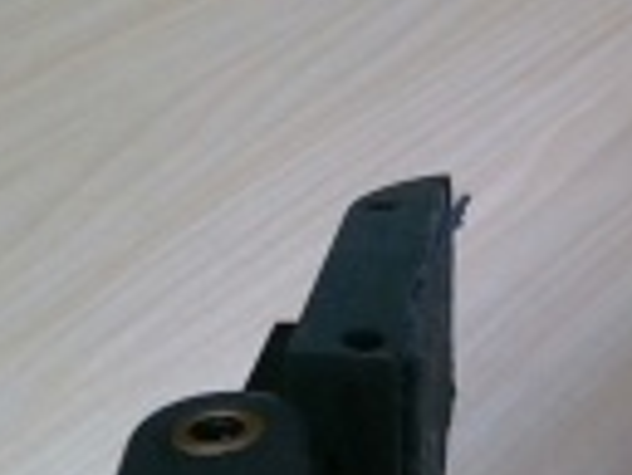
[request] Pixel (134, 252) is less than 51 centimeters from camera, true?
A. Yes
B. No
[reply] A
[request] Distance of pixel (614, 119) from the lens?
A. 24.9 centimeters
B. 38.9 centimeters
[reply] B
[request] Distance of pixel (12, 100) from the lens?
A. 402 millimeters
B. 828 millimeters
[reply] A
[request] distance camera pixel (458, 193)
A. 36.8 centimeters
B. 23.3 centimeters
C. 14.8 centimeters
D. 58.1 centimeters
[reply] A
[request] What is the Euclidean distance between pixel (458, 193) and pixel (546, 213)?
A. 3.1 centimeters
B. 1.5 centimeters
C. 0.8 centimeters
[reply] A
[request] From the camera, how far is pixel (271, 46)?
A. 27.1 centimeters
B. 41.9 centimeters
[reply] B
